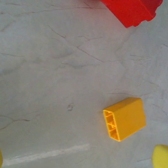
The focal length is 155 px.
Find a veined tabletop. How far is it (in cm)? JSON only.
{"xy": [30, 59], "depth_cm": 12.1}
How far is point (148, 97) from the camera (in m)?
0.183
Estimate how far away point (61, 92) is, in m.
0.135
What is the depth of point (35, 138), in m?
0.127
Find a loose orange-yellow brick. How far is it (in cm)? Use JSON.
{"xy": [125, 118], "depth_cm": 14.9}
